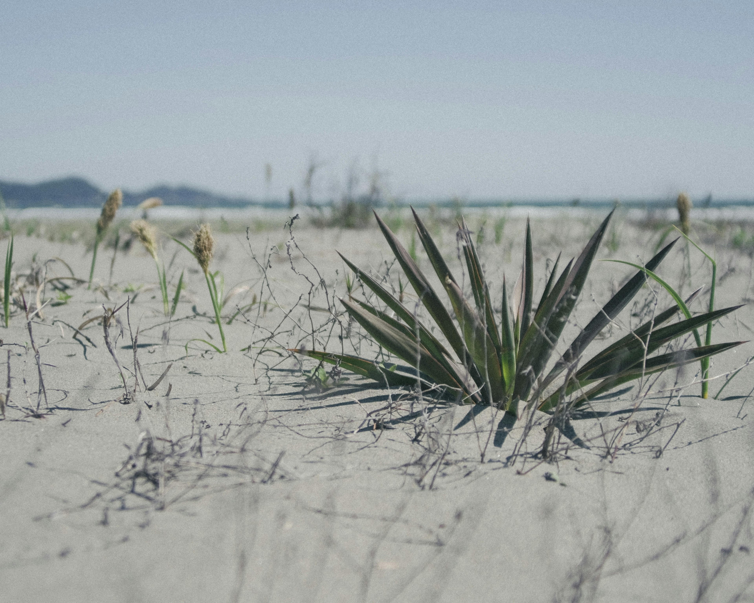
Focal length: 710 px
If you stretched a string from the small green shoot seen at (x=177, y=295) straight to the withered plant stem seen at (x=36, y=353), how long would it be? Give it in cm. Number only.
29.7
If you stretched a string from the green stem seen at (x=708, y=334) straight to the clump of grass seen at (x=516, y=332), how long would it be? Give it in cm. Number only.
20.2
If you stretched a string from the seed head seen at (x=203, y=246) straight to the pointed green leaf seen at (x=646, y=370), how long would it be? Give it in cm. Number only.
45.2
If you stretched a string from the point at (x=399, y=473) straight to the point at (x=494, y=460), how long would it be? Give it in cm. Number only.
8.1
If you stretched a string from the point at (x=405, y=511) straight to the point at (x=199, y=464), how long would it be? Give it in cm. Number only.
15.5
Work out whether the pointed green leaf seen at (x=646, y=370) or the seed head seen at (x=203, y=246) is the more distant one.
seed head
